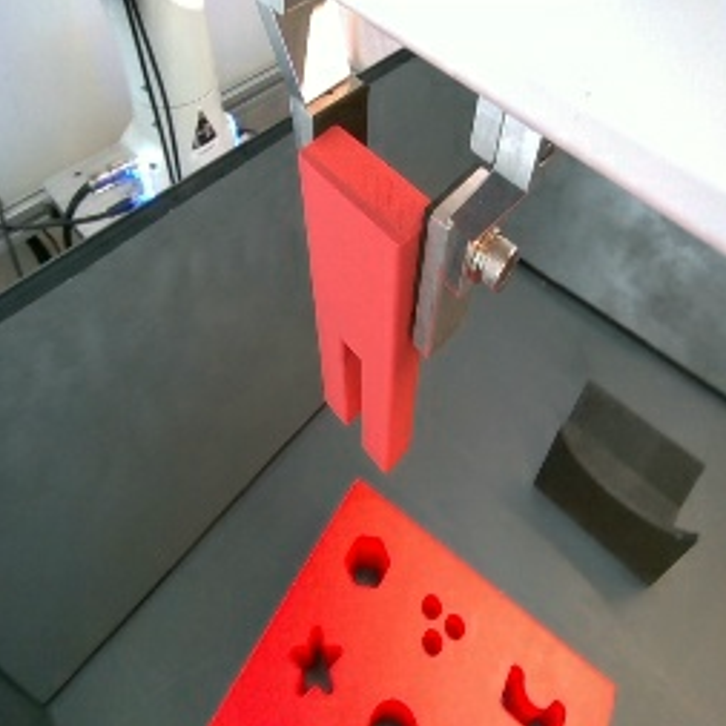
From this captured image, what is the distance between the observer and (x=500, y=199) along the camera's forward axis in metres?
0.11

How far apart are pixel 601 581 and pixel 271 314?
1.223 feet

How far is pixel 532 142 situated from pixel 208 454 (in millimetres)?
392

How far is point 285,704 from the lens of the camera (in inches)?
12.42

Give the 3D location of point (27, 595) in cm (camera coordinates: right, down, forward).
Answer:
(-26.5, 13.8, 34.5)

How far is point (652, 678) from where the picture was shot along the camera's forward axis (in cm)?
37.8

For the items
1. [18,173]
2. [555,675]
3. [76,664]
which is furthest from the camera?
[18,173]

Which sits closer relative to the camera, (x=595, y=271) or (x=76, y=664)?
(x=76, y=664)

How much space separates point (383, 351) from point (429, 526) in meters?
0.33

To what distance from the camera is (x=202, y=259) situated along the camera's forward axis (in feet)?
1.41

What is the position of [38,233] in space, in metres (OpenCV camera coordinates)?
(-0.510, -0.153, 0.689)

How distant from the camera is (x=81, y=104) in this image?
74.3 cm

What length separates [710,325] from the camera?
530 mm

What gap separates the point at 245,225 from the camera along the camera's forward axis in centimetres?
45.4

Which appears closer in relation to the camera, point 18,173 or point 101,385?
point 101,385

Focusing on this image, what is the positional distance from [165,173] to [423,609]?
19.78 inches

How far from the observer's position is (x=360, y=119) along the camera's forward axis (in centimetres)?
14.1

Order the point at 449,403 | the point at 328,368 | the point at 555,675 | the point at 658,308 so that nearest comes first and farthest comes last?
the point at 328,368
the point at 555,675
the point at 449,403
the point at 658,308

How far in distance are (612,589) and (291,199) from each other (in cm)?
42.7

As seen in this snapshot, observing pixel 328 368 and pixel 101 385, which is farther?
pixel 101 385

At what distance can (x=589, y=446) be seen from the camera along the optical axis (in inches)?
19.05

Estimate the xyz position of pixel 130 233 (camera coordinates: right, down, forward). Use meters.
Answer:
(-0.208, -0.087, 0.395)

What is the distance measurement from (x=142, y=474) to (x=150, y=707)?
142 millimetres
